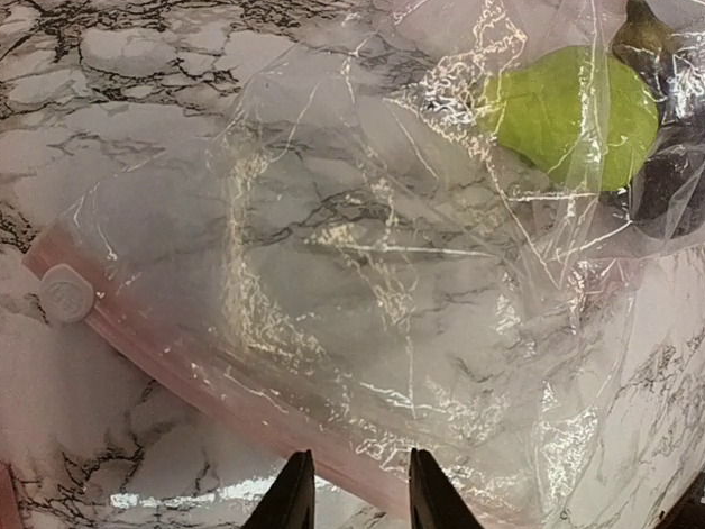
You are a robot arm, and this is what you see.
How far off is pixel (98, 190) from whoever took this picture (m)?
0.104
How much depth separates pixel (282, 319) from pixel (367, 43) (m)?
0.023
Which object has the greater depth, pixel (685, 341) or pixel (168, 273)?
pixel (685, 341)
Looking at this photo, would you say pixel (152, 364) is nearer to the camera than pixel (404, 444)?
Yes
I want to know how far pixel (168, 273) is from pixel (685, 341). Measure in m.
0.436
